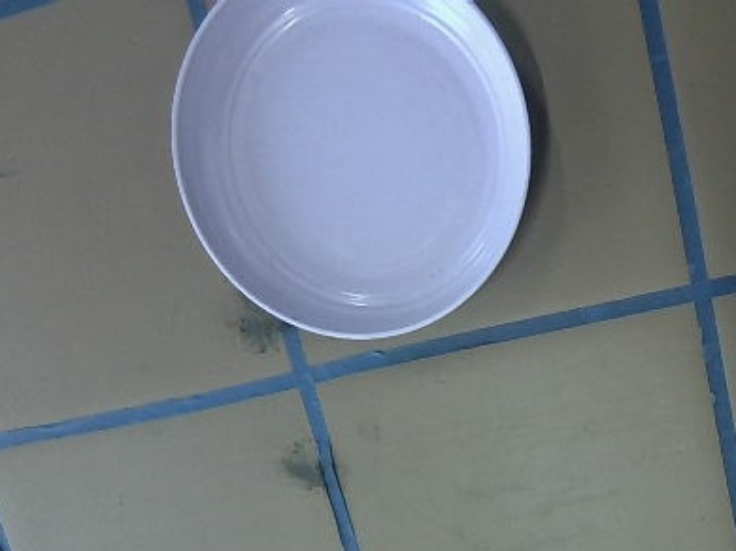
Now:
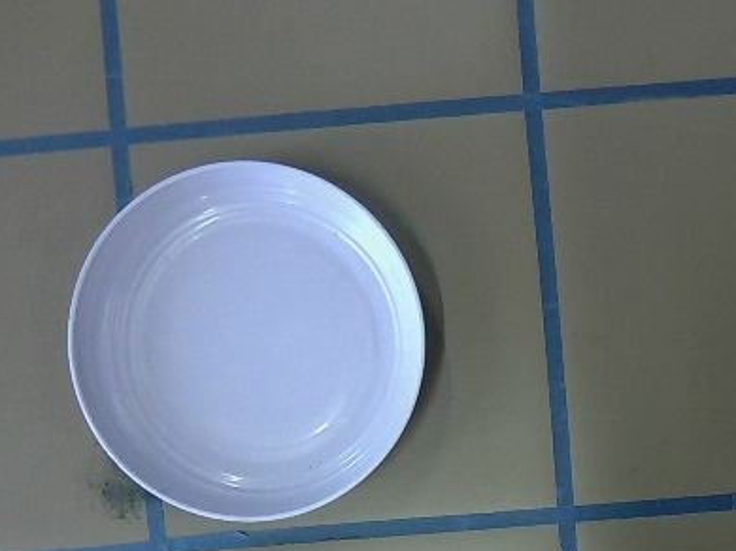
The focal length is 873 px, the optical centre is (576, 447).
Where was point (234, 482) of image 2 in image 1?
[361, 301]
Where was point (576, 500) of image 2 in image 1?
[710, 274]
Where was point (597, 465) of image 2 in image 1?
[729, 232]
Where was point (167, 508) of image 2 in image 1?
[302, 336]
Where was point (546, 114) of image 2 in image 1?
out of view
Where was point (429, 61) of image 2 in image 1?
out of view
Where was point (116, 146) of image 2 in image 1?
out of view
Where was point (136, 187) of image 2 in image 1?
[210, 4]
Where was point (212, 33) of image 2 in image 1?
out of view
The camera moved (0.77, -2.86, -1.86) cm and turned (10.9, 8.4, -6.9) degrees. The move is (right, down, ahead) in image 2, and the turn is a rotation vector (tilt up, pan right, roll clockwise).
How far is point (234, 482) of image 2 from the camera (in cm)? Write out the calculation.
Same point in image 1: (361, 301)
Lens distortion: small
Corrected for the turn = (361, 301) rotated by (-10.9, -8.4, 6.9) degrees = (234, 432)
Parallax in y = 432 − 482 = -50 px
Pixels from centre = 432 − 447 = -15 px
Depth = (focal length × move down − pixels from centre × move ahead) ÷ parallax = (873 × (-2.86) − (-15) × (-1.86)) ÷ (-50) = (-2496.78 − 27.9) ÷ (-50) = -2524.68 ÷ (-50) = 50.5 cm
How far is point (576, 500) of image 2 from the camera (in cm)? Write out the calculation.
Same point in image 1: (710, 274)
Lens distortion: small
Corrected for the turn = (710, 274) rotated by (-10.9, -8.4, 6.9) degrees = (589, 452)
Parallax in y = 452 − 500 = -48 px
Pixels from centre = 452 − 447 = 5 px
Depth = (focal length × move down − pixels from centre × move ahead) ÷ parallax = (873 × (-2.86) − 5 × (-1.86)) ÷ (-48) = (-2496.78 − (-9.3)) ÷ (-48) = -2487.48 ÷ (-48) = 51.8 cm
